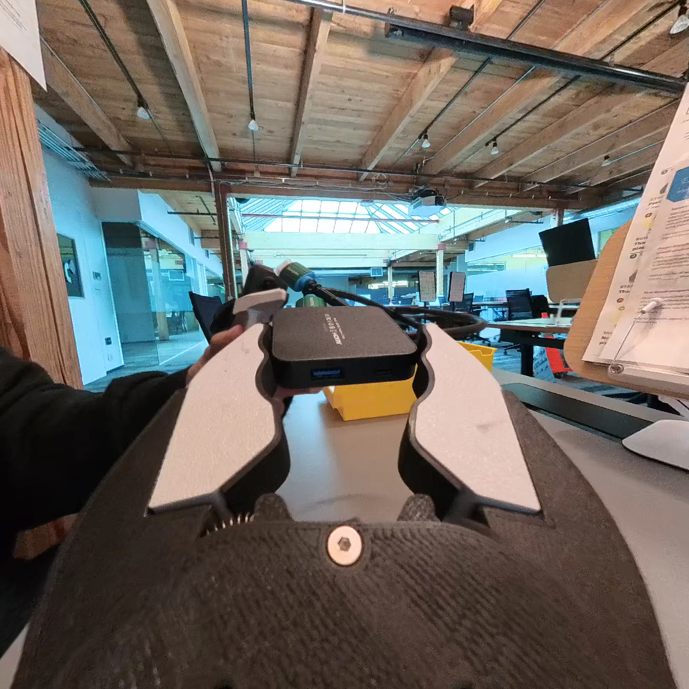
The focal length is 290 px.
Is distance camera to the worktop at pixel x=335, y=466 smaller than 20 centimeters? No.
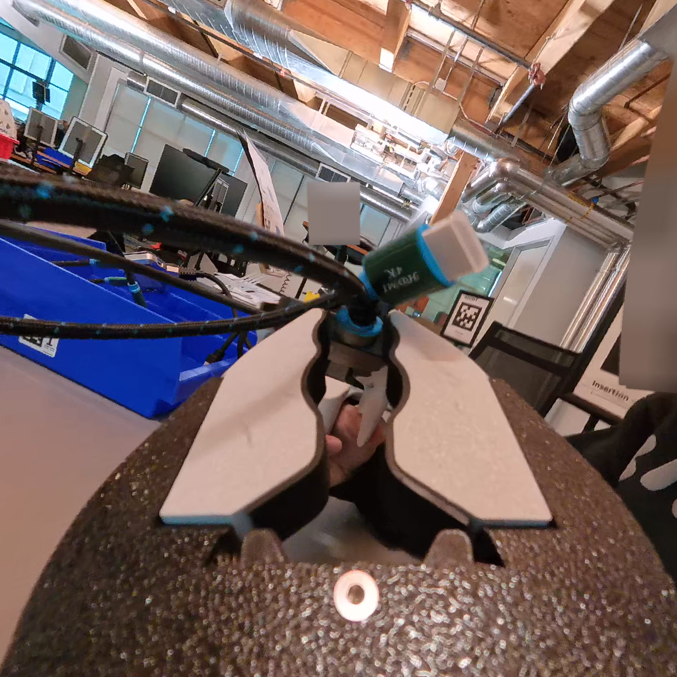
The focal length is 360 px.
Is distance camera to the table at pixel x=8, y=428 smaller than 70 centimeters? Yes.
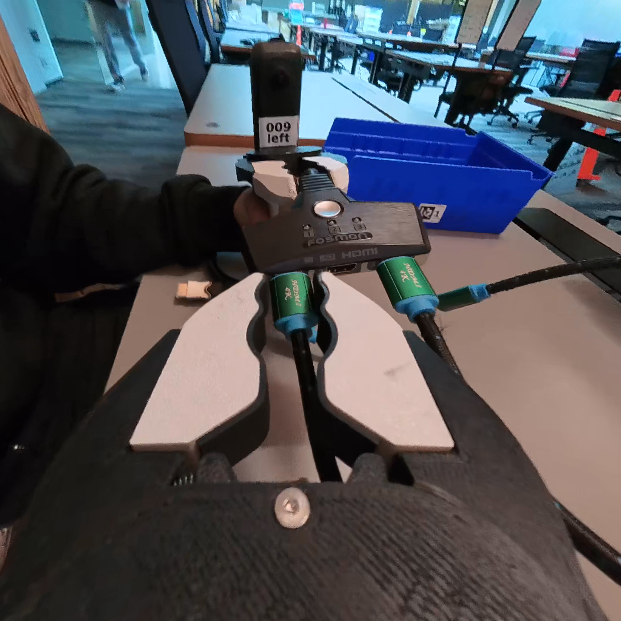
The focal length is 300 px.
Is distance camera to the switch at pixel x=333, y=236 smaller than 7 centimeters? No.
